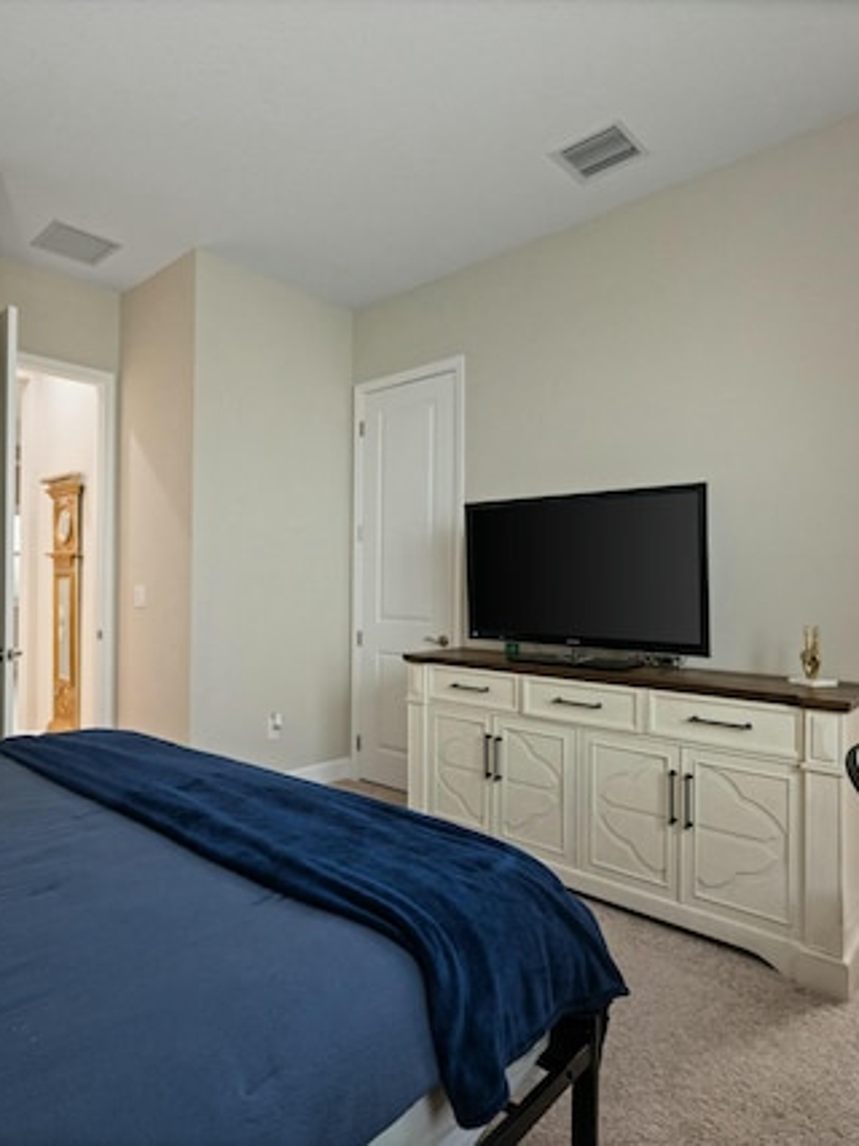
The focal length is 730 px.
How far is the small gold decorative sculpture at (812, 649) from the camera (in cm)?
262.1
